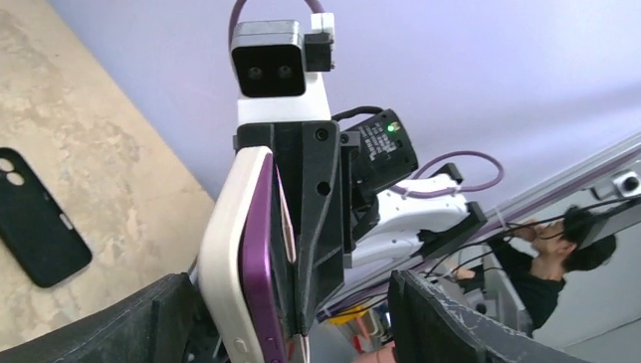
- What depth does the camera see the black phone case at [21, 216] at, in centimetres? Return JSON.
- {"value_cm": 42.2}
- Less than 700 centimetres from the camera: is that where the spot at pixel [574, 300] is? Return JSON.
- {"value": true}
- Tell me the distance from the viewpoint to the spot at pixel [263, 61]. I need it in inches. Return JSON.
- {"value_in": 10.0}
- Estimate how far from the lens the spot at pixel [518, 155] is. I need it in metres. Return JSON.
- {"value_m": 0.768}
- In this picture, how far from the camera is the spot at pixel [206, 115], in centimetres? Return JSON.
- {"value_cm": 77.0}
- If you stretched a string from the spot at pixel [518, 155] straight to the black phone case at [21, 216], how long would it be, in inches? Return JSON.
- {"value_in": 29.3}
